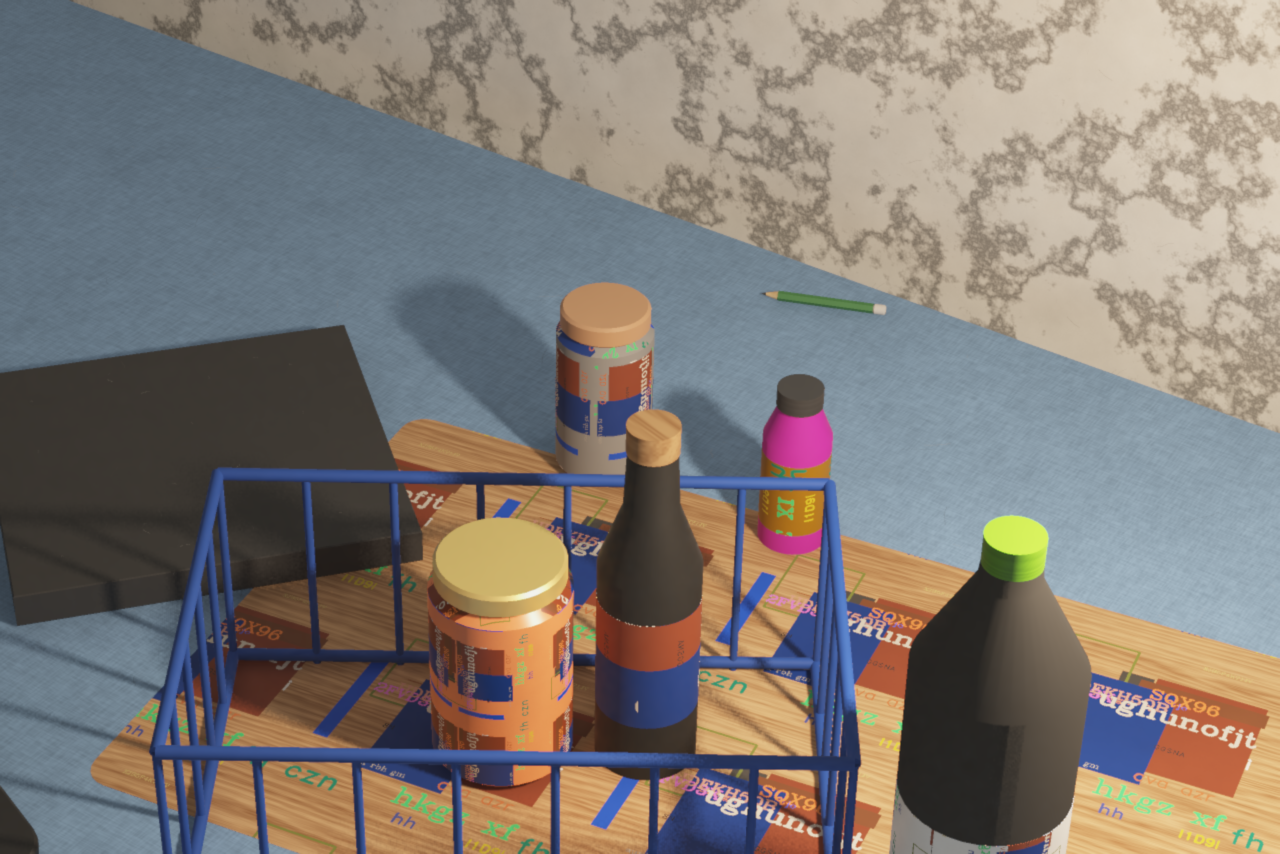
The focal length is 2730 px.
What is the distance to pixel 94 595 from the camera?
1.691m

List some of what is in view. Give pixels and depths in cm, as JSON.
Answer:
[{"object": "bottle", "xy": [993, 711], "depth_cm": 127.8}]

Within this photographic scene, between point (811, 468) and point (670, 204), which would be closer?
point (811, 468)

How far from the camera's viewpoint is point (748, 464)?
1843 millimetres

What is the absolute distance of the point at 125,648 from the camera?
1.673m

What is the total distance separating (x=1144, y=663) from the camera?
66.11 inches

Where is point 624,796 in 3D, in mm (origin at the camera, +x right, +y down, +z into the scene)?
(-9, 213, 1573)

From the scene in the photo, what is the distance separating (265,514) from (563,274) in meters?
0.382

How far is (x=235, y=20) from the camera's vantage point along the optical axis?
2.374m

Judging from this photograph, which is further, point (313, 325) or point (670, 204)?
point (670, 204)

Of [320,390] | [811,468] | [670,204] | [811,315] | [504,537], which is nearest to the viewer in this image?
[504,537]

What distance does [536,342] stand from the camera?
1.961m

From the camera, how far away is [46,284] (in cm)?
201.2

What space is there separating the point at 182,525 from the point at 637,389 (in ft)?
1.001

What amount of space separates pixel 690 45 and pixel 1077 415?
17.24 inches

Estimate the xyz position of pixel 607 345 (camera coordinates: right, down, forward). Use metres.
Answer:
(-0.021, -0.052, 1.752)

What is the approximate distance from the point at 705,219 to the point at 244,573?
607 millimetres

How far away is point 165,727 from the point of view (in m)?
1.399
